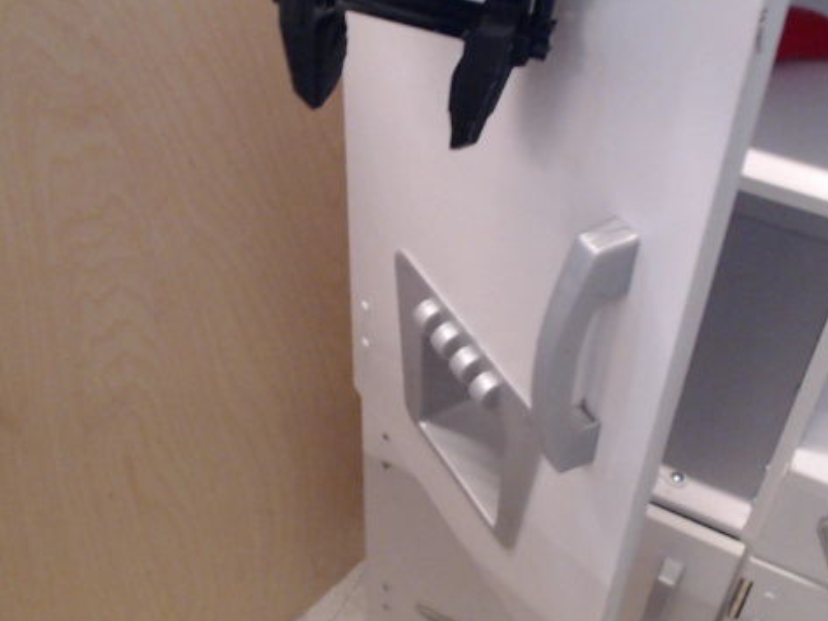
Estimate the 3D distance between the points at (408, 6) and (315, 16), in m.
0.031
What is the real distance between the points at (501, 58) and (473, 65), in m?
0.010
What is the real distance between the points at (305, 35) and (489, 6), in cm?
6.4
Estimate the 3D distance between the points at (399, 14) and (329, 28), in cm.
3.1
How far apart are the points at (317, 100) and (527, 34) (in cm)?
8.3
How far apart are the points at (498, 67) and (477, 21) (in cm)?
1.6
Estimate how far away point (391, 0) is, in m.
0.351
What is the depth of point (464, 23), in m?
0.347
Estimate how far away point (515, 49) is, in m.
0.347
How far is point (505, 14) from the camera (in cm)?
33.9
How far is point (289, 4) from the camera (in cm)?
35.6
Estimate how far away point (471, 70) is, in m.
0.347
